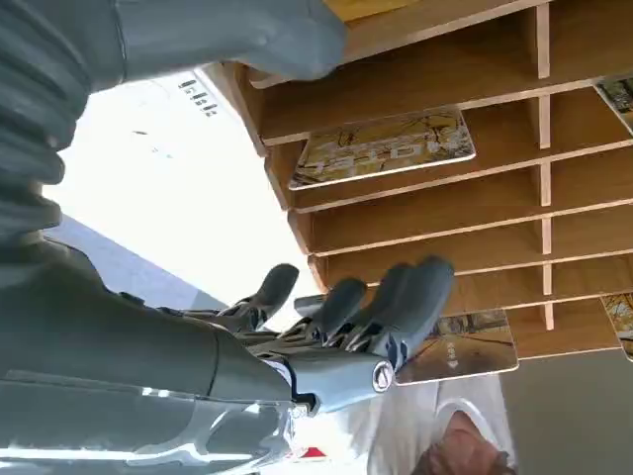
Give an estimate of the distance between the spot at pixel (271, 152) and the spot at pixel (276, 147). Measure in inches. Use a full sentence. A string stretched from the spot at pixel (271, 152) to the spot at pixel (276, 147) would measure 0.1 inches.
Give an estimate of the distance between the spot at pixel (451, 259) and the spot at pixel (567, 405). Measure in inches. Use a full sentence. A string stretched from the spot at pixel (451, 259) to the spot at pixel (567, 405) would measure 8.3 inches.
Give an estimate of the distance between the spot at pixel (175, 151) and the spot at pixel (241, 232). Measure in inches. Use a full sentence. A string stretched from the spot at pixel (175, 151) to the spot at pixel (241, 232) would measure 4.8 inches.
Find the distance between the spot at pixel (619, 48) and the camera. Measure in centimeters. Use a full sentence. The spot at pixel (619, 48) lies at roughly 12.8 centimeters from the camera.
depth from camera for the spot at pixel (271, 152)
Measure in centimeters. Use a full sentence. The spot at pixel (271, 152) appears at a camera distance of 16.5 centimeters.
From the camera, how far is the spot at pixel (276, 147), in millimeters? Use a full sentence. The estimated depth of the spot at pixel (276, 147) from the camera is 166 millimeters.
